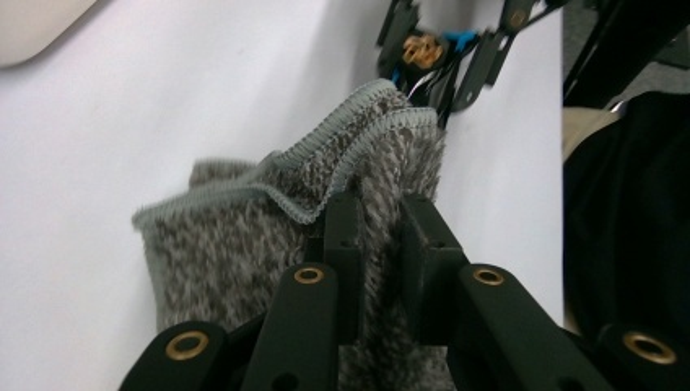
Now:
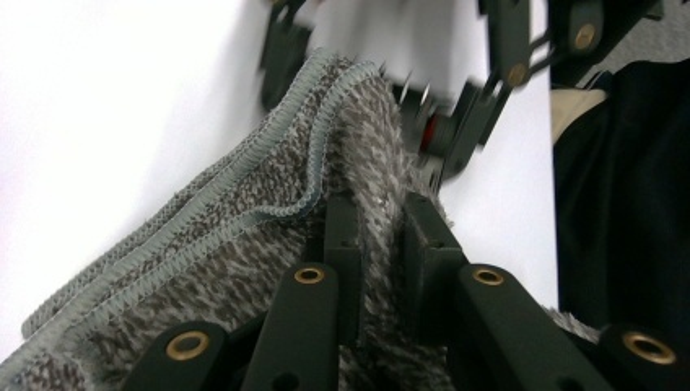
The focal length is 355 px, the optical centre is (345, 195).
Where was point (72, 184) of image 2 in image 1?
[203, 127]
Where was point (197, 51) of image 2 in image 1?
[296, 44]
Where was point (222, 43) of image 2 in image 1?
[313, 40]
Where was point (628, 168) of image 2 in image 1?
[636, 171]
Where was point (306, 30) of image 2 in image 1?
moved
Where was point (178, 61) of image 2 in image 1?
[281, 50]
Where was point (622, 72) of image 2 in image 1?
[636, 99]
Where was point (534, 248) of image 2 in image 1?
[546, 205]
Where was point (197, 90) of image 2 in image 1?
[294, 71]
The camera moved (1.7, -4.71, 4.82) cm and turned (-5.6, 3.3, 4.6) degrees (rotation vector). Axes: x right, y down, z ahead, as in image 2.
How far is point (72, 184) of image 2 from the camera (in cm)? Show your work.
In image 1: (203, 127)
Lens distortion: small
With the camera's turn undone = (203, 127) rotated by (5.6, -3.3, -4.6) degrees = (168, 101)
Parallax in x = 168 − 72 = 96 px
Pixels from centre = 168 − 345 = -177 px
Depth = (focal length × move right − pixels from centre × move ahead) ÷ parallax = (355 × 1.7 − (-177) × 4.82) ÷ 96 = (603.5 − (-853.14)) ÷ 96 = 1456.64 ÷ 96 = 15.2 cm
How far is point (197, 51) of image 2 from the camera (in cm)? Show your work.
In image 1: (296, 44)
Lens distortion: small
With the camera's turn undone = (296, 44) rotated by (5.6, -3.3, -4.6) degrees = (258, 5)
Parallax in x = 258 − 197 = 61 px
Pixels from centre = 258 − 345 = -87 px
Depth = (focal length × move right − pixels from centre × move ahead) ÷ parallax = (355 × 1.7 − (-87) × 4.82) ÷ 61 = (603.5 − (-419.34)) ÷ 61 = 1022.84 ÷ 61 = 16.8 cm
